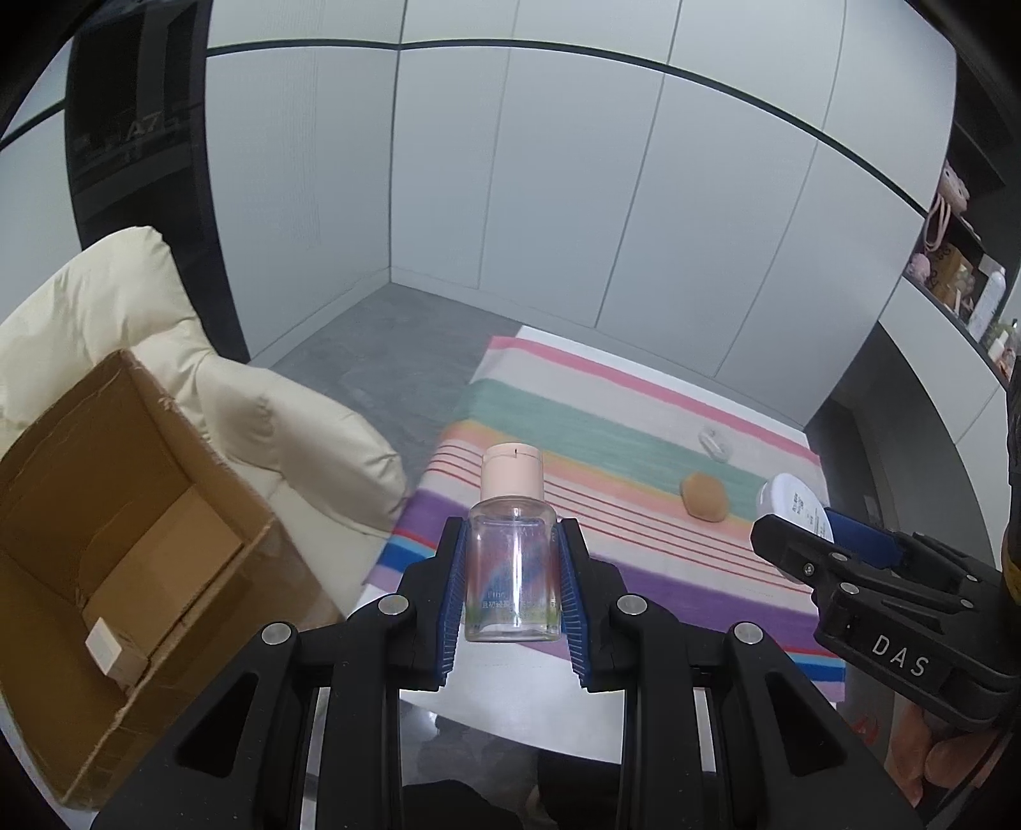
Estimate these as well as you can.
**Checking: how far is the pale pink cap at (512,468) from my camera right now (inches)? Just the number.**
4.7

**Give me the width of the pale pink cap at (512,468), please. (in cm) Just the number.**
1.9

